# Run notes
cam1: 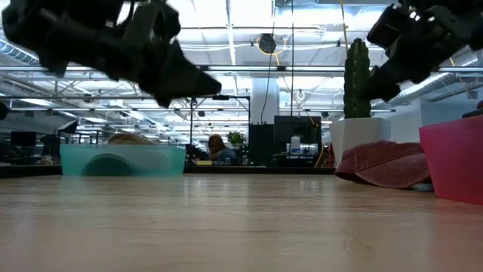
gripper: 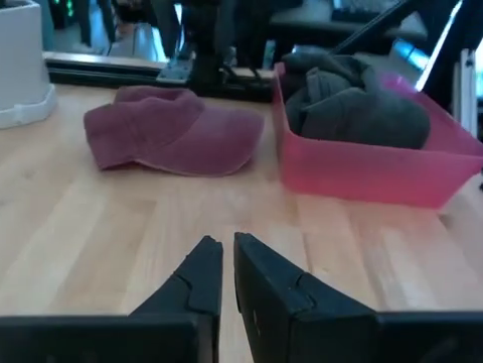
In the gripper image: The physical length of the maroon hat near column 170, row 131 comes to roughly 19cm.
